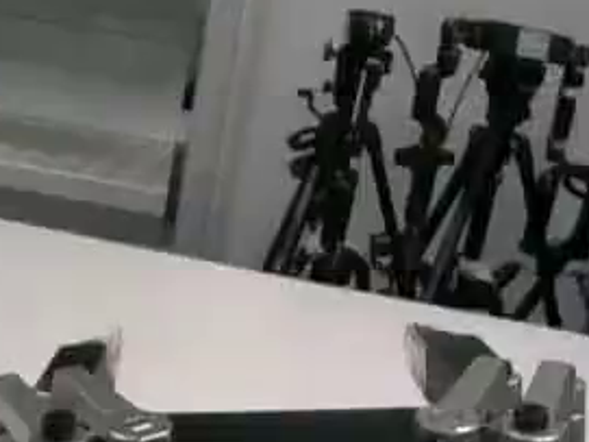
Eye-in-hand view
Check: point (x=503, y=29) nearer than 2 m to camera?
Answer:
yes
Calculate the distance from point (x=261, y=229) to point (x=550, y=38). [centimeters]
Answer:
74.0 cm
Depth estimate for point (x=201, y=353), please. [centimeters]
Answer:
Looks like 48.0 cm.
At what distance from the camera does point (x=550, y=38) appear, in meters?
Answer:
It's roughly 1.230 m from the lens.
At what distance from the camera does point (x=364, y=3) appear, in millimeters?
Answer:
Roughly 1574 mm.
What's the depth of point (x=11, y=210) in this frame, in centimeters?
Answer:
I'd say 145.9 cm.
